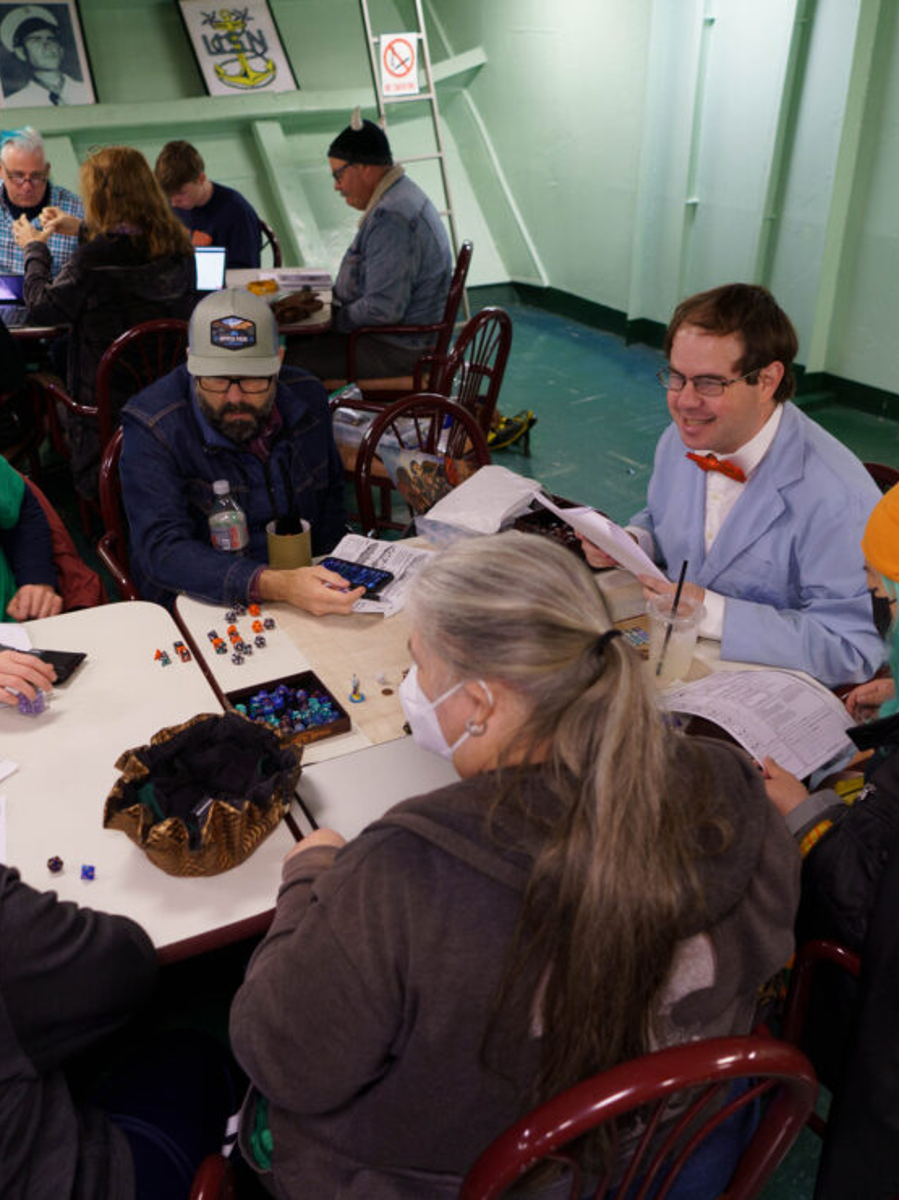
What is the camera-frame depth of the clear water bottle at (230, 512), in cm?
220.3
